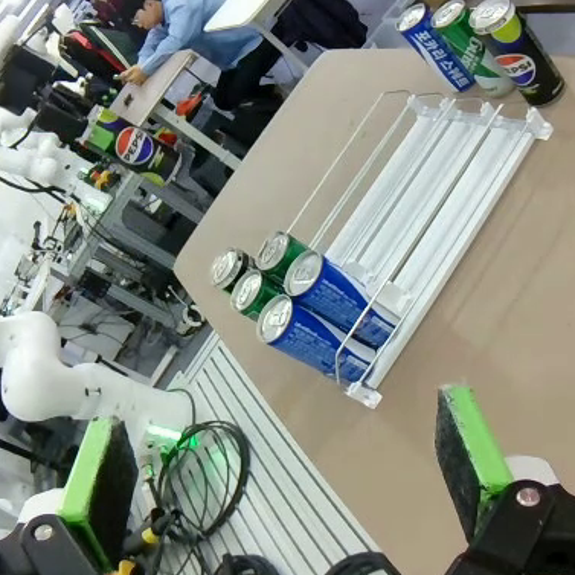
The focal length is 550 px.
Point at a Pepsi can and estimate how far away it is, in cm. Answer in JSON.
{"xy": [517, 52], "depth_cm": 56.3}
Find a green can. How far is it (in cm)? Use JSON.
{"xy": [450, 20], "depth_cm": 62.8}
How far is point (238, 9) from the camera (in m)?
2.068
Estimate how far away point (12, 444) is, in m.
3.086
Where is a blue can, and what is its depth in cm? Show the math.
Pixel: (290, 330)
Edges: (302, 360), (325, 322)
Size in the image = √((325 - 302)² + (360 - 322)²) = 44 px
True size ≈ 4.6 cm
Depth = focal length × true size / size in the image = 550 × 4.6 / 44 = 57.5 cm
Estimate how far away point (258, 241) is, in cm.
94.9
